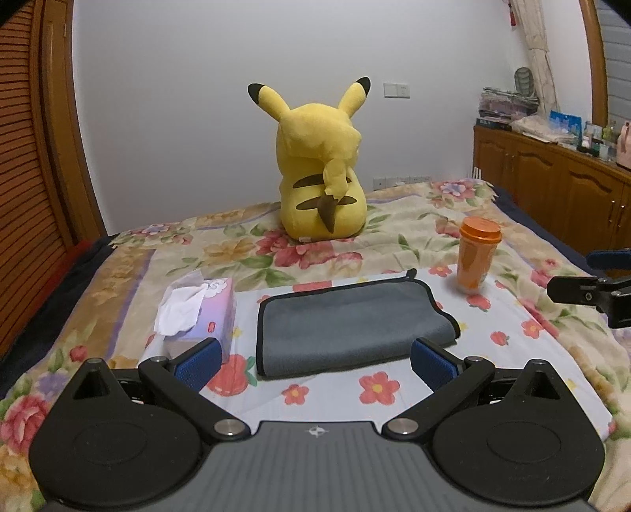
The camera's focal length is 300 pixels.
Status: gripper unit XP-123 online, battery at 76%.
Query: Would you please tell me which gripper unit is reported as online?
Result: XP-123
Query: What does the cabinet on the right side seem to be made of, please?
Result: Wood
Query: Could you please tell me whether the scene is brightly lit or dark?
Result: Brightly lit
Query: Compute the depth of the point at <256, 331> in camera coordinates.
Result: 46.2 cm
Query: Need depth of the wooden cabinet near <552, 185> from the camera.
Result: 109.1 cm
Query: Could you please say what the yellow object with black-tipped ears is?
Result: A Pikachu plush toy
